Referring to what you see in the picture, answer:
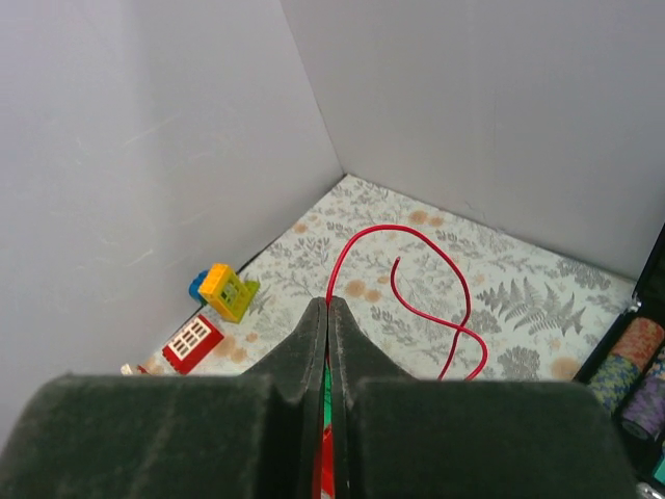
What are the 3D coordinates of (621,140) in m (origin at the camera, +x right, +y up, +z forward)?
(0.340, 0.133, 0.475)

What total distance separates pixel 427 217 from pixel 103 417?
81.8 centimetres

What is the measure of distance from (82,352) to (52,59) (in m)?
0.50

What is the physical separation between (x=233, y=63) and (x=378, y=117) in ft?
0.91

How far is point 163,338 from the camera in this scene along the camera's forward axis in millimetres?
877

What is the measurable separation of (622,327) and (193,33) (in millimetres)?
773

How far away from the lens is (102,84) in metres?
0.61

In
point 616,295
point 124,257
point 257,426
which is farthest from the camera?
point 124,257

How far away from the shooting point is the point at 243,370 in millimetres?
713

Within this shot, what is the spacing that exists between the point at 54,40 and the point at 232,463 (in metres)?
0.72

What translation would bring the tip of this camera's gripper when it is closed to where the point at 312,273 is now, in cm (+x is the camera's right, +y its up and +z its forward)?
(-4.0, -2.0, 66.3)

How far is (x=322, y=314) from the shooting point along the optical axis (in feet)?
0.40

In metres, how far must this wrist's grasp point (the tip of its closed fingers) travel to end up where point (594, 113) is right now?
0.48

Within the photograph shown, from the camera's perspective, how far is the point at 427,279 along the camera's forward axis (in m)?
0.72

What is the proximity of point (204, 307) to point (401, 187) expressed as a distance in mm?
486

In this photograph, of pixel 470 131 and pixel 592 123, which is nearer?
pixel 592 123

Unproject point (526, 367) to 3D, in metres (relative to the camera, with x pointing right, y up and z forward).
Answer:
(0.274, -0.161, 0.575)

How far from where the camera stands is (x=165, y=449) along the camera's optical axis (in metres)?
0.03

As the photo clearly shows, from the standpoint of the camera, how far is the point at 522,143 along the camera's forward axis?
574mm

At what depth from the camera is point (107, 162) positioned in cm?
66.5

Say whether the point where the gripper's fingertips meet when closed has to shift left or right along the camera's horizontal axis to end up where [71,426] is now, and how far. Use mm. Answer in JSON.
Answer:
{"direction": "left", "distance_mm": 19}

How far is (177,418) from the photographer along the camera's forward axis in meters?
0.03

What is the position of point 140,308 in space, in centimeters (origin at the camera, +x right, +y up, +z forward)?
(-38.5, -10.8, 81.4)

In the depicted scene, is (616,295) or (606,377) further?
(616,295)

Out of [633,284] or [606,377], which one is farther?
[633,284]

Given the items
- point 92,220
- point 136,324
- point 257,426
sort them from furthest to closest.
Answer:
point 136,324 → point 92,220 → point 257,426

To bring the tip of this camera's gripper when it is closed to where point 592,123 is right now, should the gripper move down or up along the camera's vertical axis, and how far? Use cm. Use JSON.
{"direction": "up", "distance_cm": 17.6}
